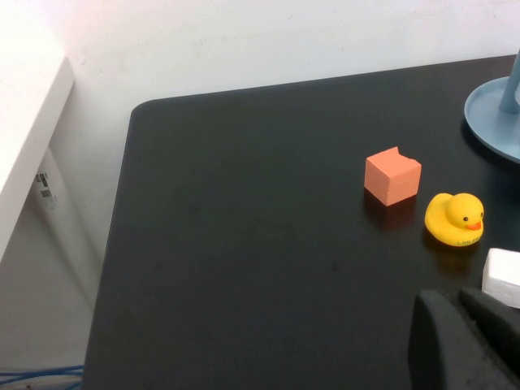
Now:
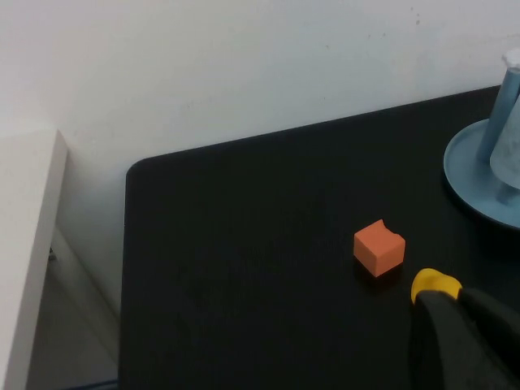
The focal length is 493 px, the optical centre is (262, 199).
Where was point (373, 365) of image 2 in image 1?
[379, 282]
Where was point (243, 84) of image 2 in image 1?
[259, 23]
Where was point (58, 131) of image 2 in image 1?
[66, 57]
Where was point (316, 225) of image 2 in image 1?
[326, 159]
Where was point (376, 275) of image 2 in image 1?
[388, 203]
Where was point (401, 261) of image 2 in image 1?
[416, 192]
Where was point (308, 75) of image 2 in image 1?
[327, 19]
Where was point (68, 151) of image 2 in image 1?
[74, 82]
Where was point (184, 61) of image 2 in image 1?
out of view
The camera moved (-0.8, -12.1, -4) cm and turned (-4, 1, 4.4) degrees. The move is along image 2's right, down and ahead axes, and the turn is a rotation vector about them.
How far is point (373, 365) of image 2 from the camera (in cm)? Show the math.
Same point in image 1: (379, 282)
Lens distortion: small
Corrected for the turn = (379, 282) rotated by (4, -1, -4.4) degrees = (374, 238)
Shift in y = 238 - 365 = -127 px
Pixels from centre = 238 - 199 = 39 px
Depth = (focal length * move down - pixels from centre * move ahead) / shift = (493 * (-12.1) - 39 * (-4)) / (-127) = (-5965.3 - (-156)) / (-127) = -5809.3 / (-127) = 45.7 cm
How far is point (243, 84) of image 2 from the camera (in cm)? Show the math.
Same point in image 1: (259, 23)
Lens distortion: small
Corrected for the turn = (259, 23) rotated by (4, -1, -4.4) degrees = (235, -16)
Shift in y = -16 - 84 = -100 px
Pixels from centre = -16 - 199 = -215 px
Depth = (focal length * move down - pixels from centre * move ahead) / shift = (493 * (-12.1) - (-215) * (-4)) / (-100) = (-5965.3 - 860) / (-100) = -6825.3 / (-100) = 68.3 cm
